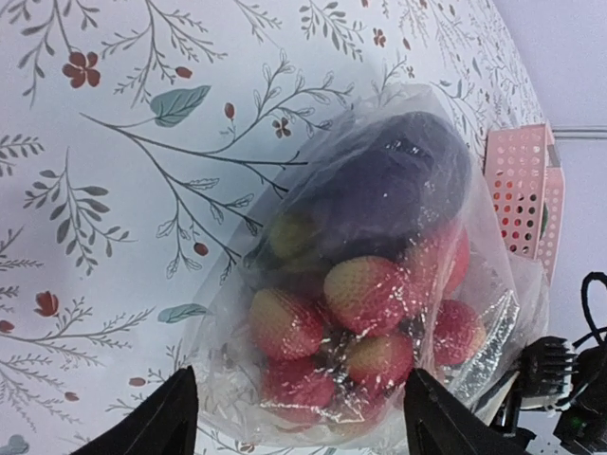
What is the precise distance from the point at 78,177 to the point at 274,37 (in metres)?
0.129

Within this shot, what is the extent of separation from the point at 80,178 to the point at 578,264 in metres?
0.933

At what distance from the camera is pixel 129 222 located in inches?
5.19

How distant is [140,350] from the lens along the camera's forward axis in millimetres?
138

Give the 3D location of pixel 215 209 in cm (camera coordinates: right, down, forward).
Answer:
(-4.2, -0.7, 15.8)

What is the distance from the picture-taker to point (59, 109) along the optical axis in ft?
0.347

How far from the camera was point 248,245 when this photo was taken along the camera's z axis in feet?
0.560

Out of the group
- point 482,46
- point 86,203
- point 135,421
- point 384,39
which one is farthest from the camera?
point 482,46

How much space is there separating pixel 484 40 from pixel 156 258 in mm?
481

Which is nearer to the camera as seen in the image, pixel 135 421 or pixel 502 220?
pixel 135 421

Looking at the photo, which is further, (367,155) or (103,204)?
(367,155)

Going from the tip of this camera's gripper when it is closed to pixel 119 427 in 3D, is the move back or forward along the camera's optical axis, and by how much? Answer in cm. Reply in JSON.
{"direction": "back", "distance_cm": 3.6}

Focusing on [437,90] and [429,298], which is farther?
[437,90]

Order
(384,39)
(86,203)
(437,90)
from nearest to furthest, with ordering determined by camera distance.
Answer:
1. (86,203)
2. (384,39)
3. (437,90)

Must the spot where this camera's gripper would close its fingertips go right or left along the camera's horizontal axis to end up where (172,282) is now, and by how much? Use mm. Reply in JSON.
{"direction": "left", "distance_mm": 63}

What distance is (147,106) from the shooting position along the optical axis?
13.0 centimetres

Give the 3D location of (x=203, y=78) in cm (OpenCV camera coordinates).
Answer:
(-4.8, -7.2, 14.5)

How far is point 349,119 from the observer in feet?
0.678

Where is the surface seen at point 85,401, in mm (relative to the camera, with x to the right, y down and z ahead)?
(-107, 89, 120)

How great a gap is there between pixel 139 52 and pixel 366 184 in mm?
124

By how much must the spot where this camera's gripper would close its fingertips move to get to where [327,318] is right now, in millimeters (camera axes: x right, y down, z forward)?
(11, -13, 33)

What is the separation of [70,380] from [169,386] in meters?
0.087

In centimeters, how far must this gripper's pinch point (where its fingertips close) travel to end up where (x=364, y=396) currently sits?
4.3

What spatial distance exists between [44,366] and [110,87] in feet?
0.434

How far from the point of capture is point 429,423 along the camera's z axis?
76 mm

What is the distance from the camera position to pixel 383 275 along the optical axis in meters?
0.124

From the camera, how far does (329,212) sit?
0.145 metres
